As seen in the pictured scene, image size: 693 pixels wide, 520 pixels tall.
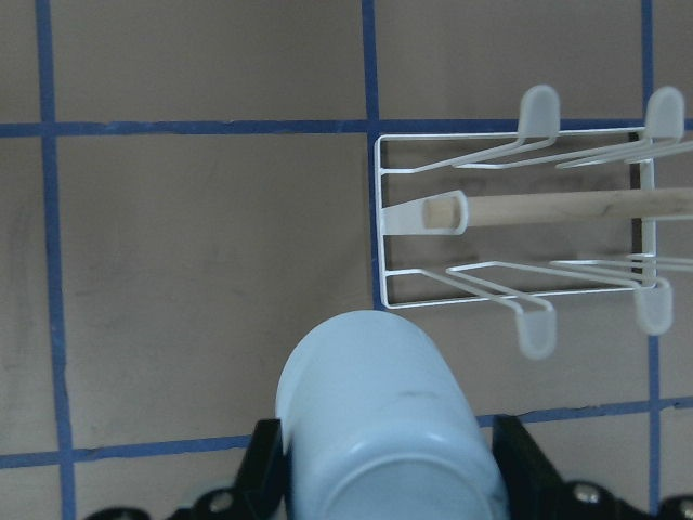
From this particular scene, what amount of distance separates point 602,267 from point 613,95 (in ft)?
0.469

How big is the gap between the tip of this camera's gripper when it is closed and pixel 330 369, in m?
0.031

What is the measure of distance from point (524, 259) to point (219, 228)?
0.804 ft

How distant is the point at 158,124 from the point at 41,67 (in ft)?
0.293

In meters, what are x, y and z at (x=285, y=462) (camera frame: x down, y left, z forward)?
(0.060, 0.020, 0.145)

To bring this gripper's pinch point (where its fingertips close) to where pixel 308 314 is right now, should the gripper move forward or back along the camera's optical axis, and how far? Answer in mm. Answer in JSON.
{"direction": "forward", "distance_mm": 229}

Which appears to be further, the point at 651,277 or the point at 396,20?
the point at 651,277

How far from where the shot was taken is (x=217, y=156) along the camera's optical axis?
1.233 feet

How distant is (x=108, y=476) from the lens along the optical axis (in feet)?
1.223

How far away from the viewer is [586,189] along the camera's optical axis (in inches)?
16.35

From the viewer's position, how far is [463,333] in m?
0.406

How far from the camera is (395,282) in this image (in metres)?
0.395

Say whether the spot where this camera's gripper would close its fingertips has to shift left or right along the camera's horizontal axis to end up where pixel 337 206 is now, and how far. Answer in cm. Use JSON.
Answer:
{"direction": "left", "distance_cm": 2.3}

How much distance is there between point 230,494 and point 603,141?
0.413 m

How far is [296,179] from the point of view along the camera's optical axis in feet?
1.260

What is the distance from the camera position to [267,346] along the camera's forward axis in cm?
38.5

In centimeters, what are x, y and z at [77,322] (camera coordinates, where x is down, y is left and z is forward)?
(4.8, 20.2, 36.7)

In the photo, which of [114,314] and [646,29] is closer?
[114,314]

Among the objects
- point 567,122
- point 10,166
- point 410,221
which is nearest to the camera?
point 410,221

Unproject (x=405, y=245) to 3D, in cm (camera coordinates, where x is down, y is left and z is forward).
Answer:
(-0.9, -4.2, 39.6)

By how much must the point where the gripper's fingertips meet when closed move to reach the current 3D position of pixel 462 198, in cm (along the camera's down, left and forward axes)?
(-8.6, -3.8, 6.1)

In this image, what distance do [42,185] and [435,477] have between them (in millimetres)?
352

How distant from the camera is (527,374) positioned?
414 millimetres

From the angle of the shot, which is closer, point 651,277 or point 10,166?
point 10,166

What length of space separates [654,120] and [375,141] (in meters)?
0.195

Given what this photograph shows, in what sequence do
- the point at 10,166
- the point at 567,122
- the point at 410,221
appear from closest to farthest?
the point at 410,221 → the point at 10,166 → the point at 567,122

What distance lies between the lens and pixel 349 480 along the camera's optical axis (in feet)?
0.438
